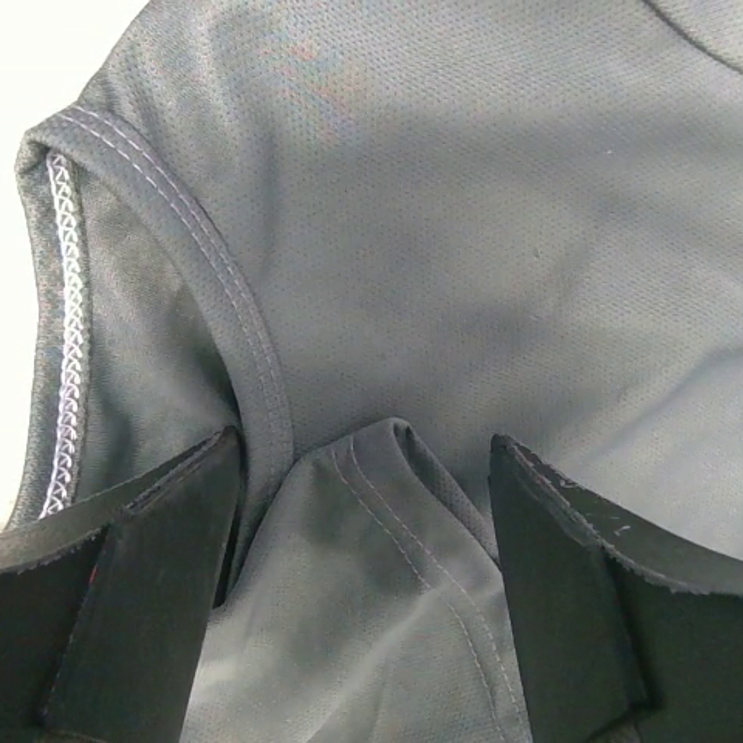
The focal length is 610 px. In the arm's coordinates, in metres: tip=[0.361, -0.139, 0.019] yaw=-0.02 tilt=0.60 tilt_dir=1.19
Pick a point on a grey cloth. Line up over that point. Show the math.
Grey cloth: pixel (575, 228)
Going straight down, the gripper lands at: (356, 438)
Gap right in the image ≈ 0.055 m
Gap up in the image ≈ 0.052 m
Image right, in the arm's axes = (cos(yaw), sin(yaw)) = (cos(-0.02), sin(-0.02)) = (1.000, -0.020)
Image up, in the arm's axes = (-sin(yaw), cos(yaw)) = (0.020, 1.000)
Move = gap right · image right + gap up · image up = 0.055 · (1.000, -0.020) + 0.052 · (0.020, 1.000) = (0.056, 0.051) m
Target = tip + move = (0.361, -0.139) + (0.056, 0.051) = (0.417, -0.088) m
Distance to move = √(0.056² + 0.051²) = 0.076 m
Lined up to begin with (within 0.02 m)? 0.076 ≥ 0.02, so no
